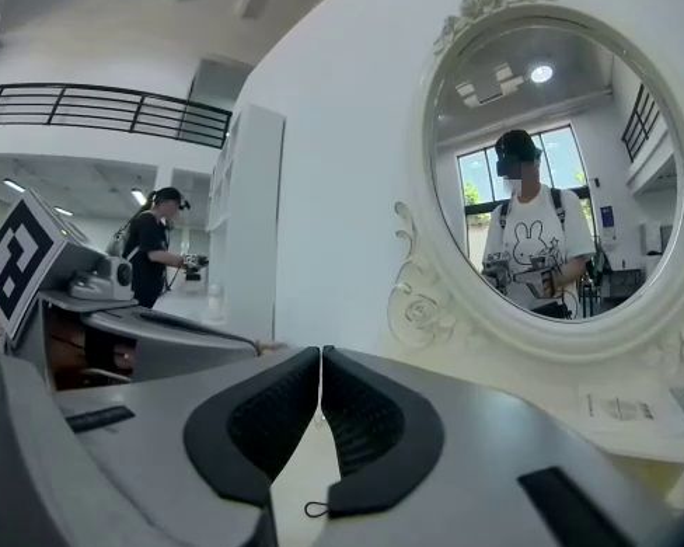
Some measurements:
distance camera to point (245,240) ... 0.921 m
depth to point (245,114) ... 0.854 m
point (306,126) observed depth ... 0.808 m
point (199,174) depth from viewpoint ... 2.583 m
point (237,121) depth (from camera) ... 0.936 m
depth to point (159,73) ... 1.966 m
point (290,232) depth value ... 0.902 m
